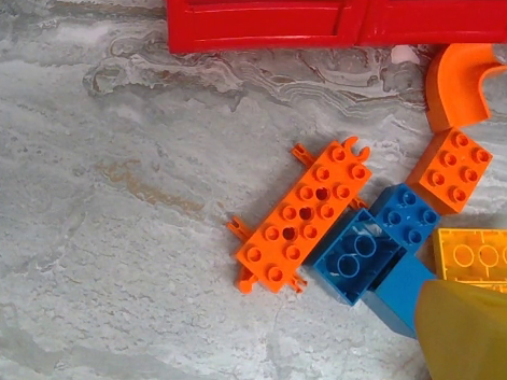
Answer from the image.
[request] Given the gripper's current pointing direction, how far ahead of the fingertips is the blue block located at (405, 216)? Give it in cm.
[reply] 14.4
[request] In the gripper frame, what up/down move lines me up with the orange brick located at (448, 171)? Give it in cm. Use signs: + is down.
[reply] 5.6
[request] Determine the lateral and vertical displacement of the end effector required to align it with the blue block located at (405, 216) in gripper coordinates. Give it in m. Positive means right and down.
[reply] 0.123, 0.075
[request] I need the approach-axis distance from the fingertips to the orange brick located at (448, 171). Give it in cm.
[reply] 16.6
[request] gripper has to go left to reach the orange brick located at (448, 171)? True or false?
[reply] False.
